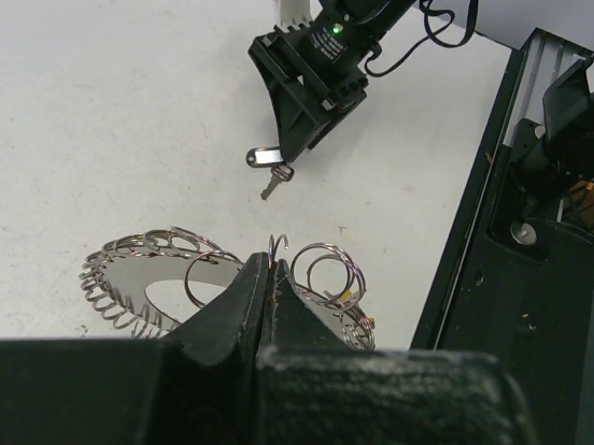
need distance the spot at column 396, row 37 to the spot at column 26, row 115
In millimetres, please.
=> 497 millimetres
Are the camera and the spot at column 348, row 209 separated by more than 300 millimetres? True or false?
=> true
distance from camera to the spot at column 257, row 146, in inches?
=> 19.0 inches
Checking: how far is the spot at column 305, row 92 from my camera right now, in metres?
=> 0.390 metres
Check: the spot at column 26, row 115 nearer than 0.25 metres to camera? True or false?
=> false
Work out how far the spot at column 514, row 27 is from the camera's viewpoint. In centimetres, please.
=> 67.2 centimetres
